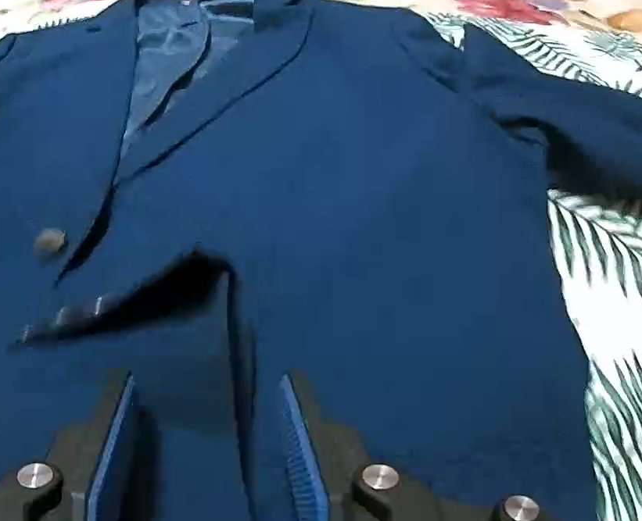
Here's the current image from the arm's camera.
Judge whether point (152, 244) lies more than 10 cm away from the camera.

Yes

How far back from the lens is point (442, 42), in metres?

0.309 m

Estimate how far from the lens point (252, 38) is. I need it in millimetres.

349 mm

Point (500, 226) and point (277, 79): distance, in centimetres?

18.0 cm

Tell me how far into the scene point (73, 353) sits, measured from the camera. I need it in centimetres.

14.9 cm

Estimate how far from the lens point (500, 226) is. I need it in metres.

0.198 m

